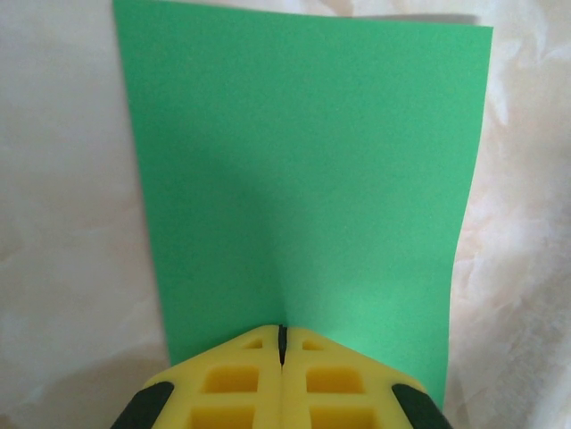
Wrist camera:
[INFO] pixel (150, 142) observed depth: 0.069m.
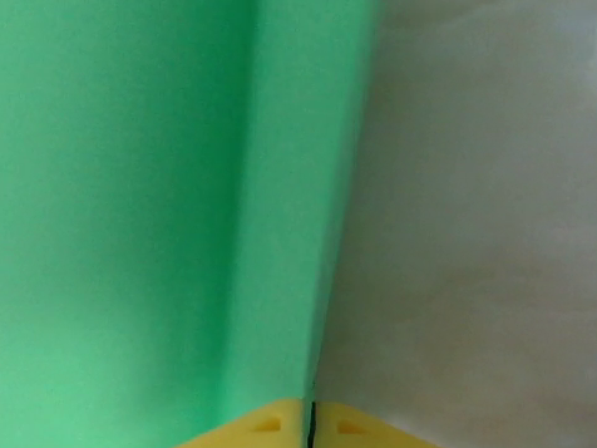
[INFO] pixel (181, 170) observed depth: 0.144m.
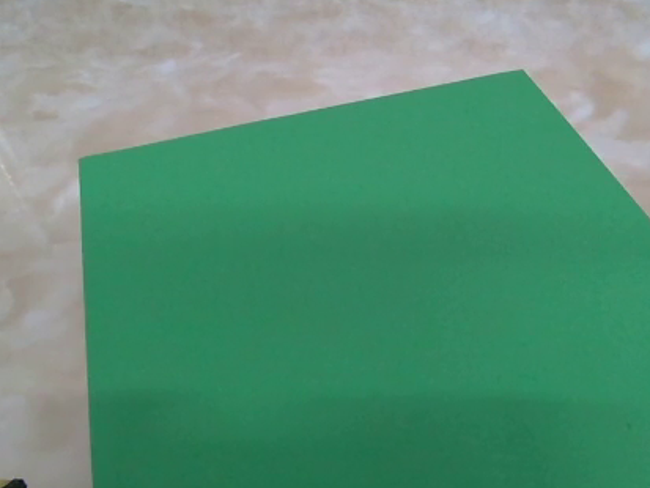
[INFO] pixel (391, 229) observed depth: 0.215m.
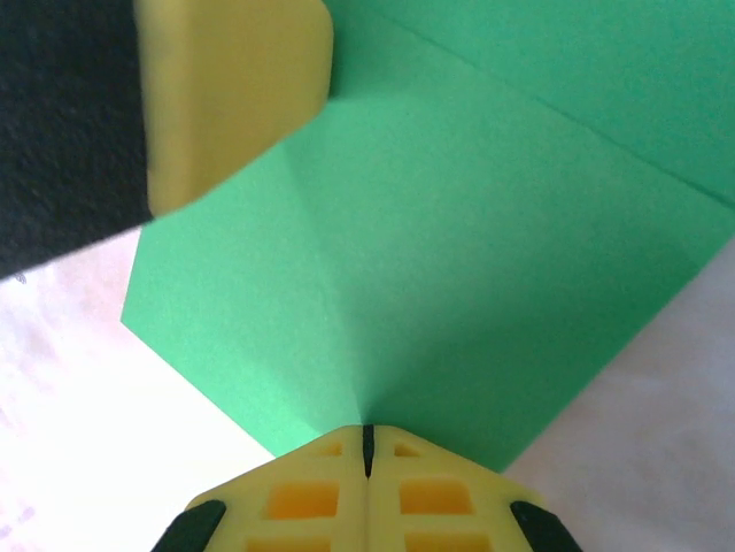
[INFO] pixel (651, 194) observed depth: 0.062m.
